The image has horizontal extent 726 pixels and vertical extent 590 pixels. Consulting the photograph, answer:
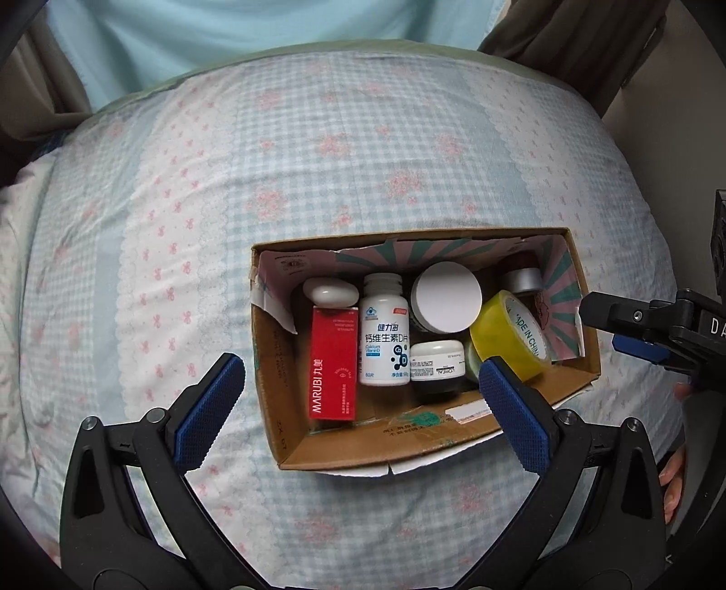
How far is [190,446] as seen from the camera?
0.065 m

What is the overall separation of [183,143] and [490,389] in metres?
0.483

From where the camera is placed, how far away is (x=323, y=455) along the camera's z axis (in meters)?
0.178

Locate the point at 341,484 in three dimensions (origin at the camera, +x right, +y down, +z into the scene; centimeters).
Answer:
(-2.2, 21.6, 23.4)

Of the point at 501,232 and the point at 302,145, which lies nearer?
the point at 501,232

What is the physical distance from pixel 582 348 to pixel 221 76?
0.694m

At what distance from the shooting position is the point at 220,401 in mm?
90

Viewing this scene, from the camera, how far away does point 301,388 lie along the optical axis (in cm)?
26.0

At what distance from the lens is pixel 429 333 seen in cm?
27.2

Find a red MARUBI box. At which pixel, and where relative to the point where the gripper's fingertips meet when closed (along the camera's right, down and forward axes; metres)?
(333,363), offset (-0.025, 0.039, 0.104)

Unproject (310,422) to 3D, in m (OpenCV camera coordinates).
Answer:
(-0.052, 0.143, 0.248)

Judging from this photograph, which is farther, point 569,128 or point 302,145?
point 569,128

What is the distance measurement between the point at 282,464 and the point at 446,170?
0.374 metres

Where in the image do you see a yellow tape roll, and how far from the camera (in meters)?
[510, 336], 0.214 meters

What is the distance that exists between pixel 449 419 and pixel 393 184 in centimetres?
27.2

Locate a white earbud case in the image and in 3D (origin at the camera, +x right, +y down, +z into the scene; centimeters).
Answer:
(331, 292), at (-2.8, 1.2, 24.3)

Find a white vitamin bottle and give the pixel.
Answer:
(384, 336)

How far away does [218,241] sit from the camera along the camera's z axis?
298 millimetres

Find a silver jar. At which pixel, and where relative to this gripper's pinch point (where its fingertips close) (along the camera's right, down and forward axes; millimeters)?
[524, 278], offset (177, -34, 138)

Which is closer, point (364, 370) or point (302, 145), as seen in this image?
point (364, 370)

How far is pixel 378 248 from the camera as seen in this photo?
224 mm

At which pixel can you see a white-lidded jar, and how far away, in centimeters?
(446, 297), 24.9 centimeters

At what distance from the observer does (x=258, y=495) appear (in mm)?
221
